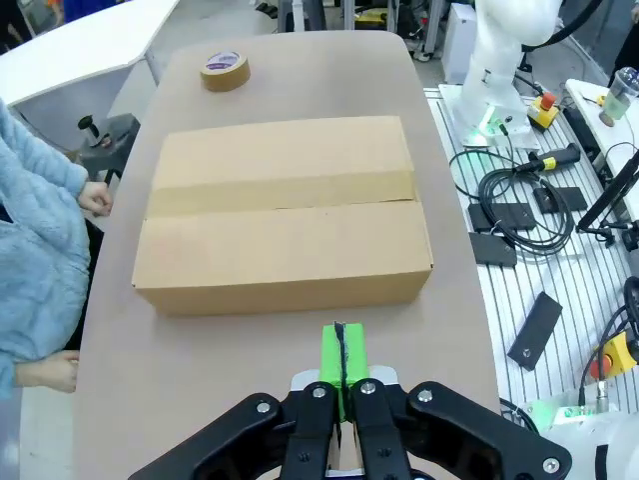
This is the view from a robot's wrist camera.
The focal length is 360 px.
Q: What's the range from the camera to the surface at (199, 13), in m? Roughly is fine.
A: approximately 2.93m
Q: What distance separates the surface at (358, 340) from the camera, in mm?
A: approximately 135mm
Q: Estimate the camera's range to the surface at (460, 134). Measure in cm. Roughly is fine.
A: approximately 82cm
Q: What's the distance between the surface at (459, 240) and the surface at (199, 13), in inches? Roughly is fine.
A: approximately 141in
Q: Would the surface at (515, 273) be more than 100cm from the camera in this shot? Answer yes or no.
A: no
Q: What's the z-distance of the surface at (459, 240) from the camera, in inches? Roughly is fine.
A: approximately 20in
